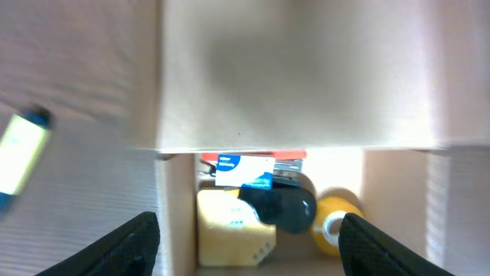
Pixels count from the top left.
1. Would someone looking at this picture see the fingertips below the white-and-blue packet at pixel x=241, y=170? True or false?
true
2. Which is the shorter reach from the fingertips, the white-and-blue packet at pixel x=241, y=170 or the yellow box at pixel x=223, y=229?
white-and-blue packet
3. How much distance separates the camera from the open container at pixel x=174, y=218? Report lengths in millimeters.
186
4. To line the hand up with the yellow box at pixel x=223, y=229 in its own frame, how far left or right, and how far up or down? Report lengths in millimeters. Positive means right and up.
[-23, -124]
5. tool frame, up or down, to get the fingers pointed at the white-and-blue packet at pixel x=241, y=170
down
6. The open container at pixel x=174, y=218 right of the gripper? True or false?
false
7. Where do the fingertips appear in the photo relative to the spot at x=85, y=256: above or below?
above
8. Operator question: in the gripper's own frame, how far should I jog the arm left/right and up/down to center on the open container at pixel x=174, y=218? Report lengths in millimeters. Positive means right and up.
[-53, -64]
